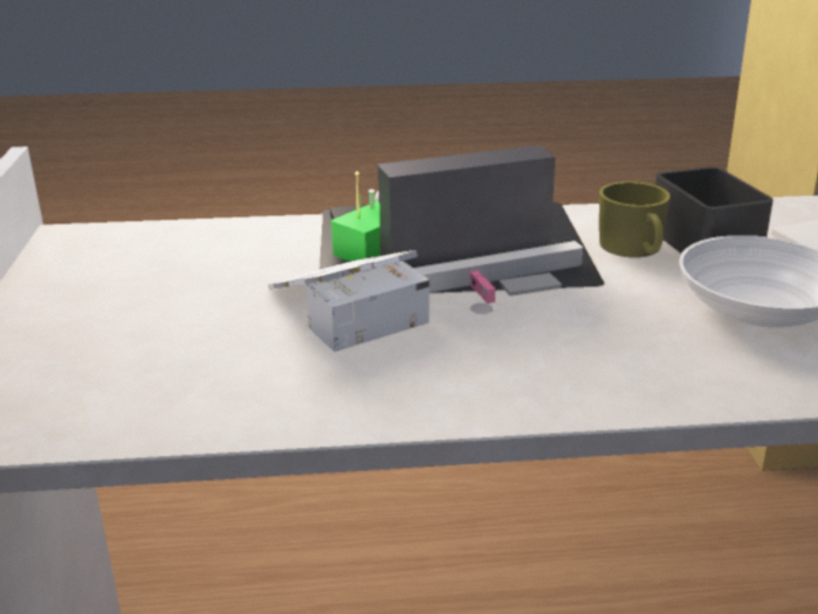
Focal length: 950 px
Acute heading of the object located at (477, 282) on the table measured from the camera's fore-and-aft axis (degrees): 19
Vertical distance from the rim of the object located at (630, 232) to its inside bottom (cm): 6.4
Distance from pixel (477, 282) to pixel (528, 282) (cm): 6.5
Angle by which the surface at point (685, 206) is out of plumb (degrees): 1
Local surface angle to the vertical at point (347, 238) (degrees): 0
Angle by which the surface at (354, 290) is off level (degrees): 0
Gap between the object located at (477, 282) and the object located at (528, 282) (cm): 2.2
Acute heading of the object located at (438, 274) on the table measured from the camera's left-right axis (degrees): 20
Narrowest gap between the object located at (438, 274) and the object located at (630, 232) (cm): 4.8
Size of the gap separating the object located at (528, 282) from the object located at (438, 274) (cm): 1.1
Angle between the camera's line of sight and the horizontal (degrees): 28
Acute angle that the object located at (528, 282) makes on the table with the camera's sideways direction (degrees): 17
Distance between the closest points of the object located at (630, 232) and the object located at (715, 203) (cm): 0.6
